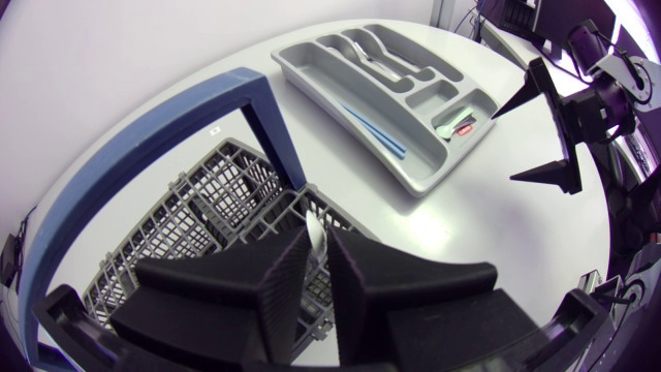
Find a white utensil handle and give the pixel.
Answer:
(314, 240)

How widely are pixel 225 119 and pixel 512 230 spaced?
0.484 metres

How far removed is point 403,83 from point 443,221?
23.4 cm

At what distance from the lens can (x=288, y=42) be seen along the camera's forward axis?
1.766ft

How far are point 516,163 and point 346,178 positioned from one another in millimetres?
300

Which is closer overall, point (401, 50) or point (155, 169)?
point (155, 169)

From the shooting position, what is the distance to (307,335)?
0.099 m

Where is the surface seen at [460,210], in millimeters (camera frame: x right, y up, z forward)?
(179, -53, 260)

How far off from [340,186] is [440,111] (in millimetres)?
187

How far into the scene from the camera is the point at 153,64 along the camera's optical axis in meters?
0.416

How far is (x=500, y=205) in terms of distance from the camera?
257mm

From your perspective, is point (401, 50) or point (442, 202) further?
point (401, 50)

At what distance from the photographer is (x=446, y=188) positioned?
0.279 m

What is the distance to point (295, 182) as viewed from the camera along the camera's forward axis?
0.147m

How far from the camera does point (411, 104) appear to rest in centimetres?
33.8

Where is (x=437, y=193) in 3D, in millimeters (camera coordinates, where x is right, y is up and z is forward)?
(151, -33, 276)

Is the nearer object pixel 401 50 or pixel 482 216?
pixel 482 216

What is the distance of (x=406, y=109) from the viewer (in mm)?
305
